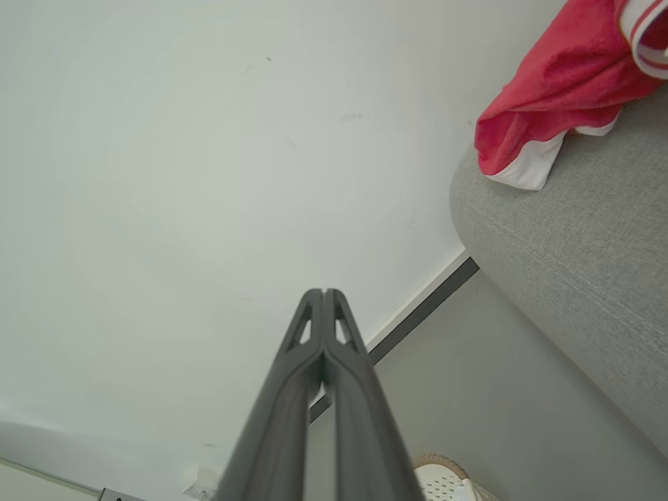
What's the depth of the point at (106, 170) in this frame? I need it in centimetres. 60.0 centimetres
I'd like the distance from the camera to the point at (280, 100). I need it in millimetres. 588 millimetres
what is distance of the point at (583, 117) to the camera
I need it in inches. 8.8 inches
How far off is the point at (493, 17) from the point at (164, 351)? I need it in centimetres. 93.1 centimetres
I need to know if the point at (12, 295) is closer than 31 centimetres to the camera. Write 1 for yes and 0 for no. 0
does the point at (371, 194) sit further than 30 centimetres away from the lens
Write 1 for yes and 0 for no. 1
